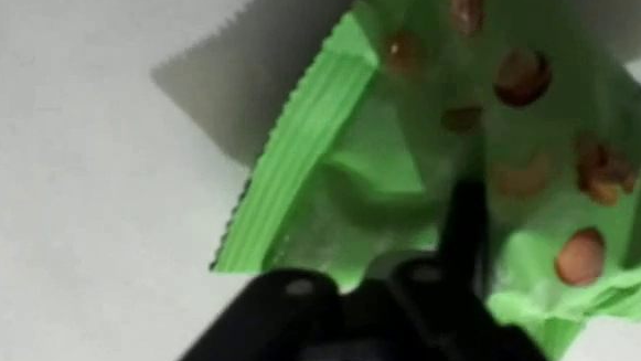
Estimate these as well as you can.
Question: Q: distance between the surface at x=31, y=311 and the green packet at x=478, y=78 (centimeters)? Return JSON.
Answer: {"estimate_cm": 11.8}

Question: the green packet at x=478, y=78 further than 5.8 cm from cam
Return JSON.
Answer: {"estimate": true}

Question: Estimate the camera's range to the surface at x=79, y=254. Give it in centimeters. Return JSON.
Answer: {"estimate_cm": 18.5}

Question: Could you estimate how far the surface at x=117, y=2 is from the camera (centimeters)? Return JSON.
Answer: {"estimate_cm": 15.1}

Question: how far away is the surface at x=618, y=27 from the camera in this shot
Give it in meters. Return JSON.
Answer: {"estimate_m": 0.157}

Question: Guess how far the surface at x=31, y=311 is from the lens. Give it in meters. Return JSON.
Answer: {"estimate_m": 0.195}

